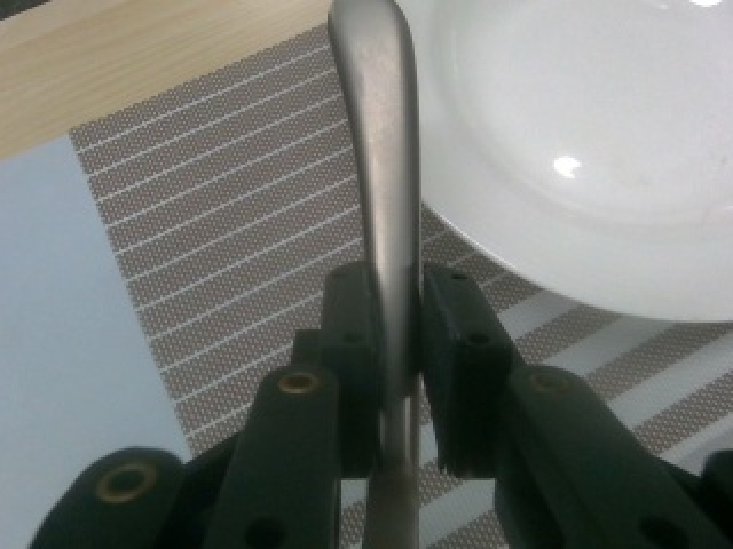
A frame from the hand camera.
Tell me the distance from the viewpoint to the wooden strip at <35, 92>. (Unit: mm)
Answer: About 232 millimetres.
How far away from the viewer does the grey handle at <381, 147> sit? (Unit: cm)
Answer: 9.2 centimetres.
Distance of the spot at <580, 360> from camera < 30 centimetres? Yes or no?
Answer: yes
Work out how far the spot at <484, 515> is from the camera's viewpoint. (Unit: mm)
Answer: Estimated at 167 millimetres.
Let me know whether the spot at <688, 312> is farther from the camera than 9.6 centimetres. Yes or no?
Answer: yes
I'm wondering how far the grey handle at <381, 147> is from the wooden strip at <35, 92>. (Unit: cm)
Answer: About 22.4 centimetres, straight-line.
